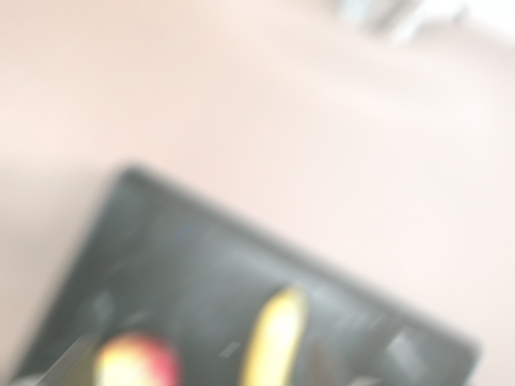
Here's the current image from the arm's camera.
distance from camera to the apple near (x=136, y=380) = 29.2 centimetres
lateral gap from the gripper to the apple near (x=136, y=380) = 6.2 centimetres left
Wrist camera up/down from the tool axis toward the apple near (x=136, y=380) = Down
